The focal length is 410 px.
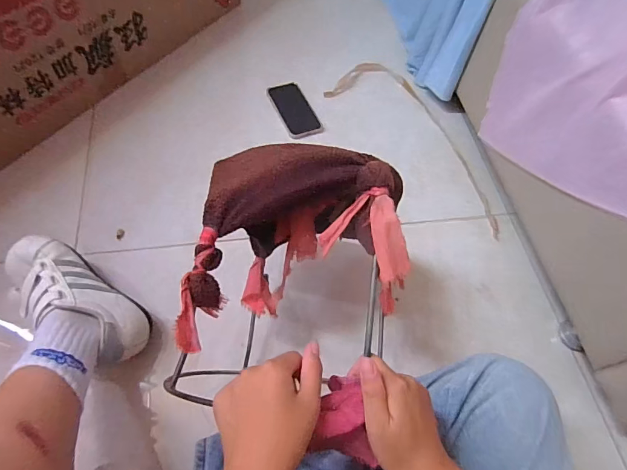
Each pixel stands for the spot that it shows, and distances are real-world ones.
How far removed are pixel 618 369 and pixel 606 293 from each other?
0.364 ft

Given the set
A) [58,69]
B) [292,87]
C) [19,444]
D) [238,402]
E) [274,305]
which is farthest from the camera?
[292,87]

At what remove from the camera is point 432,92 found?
3.119ft

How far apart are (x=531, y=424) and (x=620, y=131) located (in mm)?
400

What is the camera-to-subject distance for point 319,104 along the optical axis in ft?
3.003

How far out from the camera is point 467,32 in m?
0.810

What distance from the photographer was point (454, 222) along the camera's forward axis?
82.7 cm

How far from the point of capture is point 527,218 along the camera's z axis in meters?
0.732

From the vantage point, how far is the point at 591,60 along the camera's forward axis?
1.911 ft

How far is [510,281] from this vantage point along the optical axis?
749mm

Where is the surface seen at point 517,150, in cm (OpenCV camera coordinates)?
(36.3, -15.1, 72.3)

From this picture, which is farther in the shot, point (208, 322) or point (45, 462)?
point (208, 322)

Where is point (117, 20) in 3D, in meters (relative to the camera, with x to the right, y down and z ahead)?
(-0.377, -0.414, 0.783)

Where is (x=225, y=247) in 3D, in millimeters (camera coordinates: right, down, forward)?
(-148, 22, 684)

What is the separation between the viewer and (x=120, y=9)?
775 millimetres

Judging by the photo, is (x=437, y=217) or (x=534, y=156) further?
(x=437, y=217)

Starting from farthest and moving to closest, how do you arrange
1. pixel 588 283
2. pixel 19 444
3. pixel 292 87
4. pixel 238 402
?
1. pixel 292 87
2. pixel 588 283
3. pixel 19 444
4. pixel 238 402

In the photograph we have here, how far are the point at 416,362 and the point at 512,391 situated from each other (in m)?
0.199

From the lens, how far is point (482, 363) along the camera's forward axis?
0.490 meters

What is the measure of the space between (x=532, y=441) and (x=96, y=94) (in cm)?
93.7

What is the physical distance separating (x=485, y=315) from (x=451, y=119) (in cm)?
45.4

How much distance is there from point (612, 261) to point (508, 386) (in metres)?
0.282

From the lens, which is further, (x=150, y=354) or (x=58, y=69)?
(x=58, y=69)
